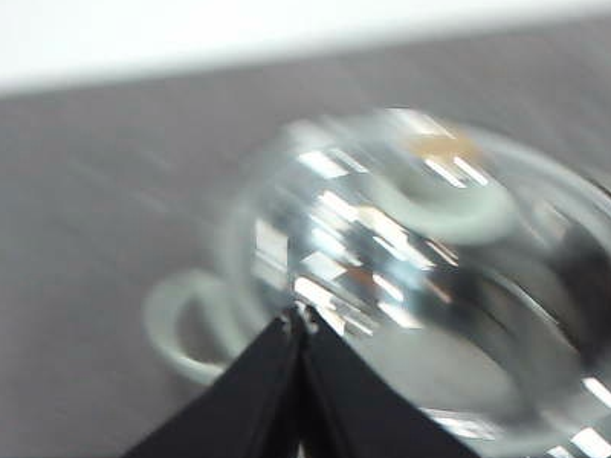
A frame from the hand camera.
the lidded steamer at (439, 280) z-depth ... 46 cm
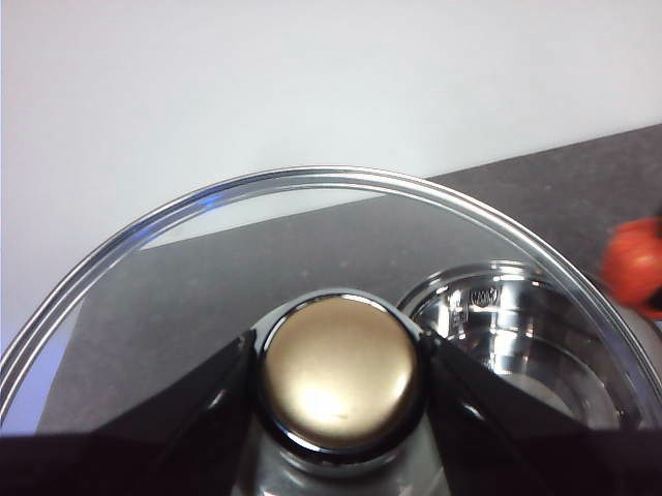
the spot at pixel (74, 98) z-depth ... 71 cm
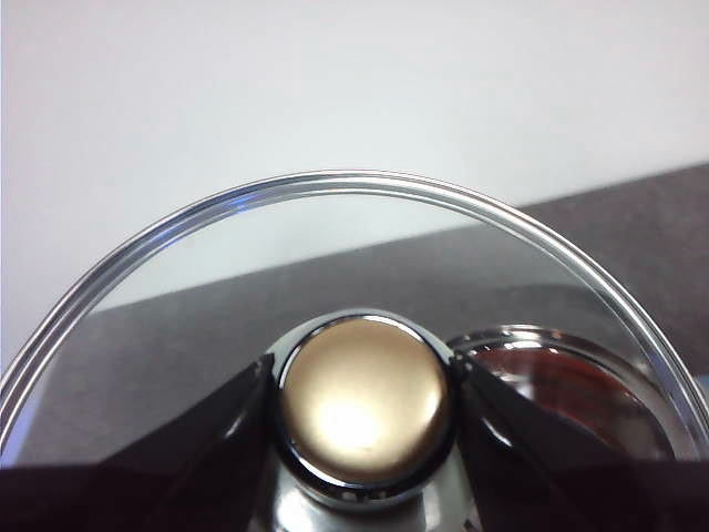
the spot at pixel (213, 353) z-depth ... 74 cm
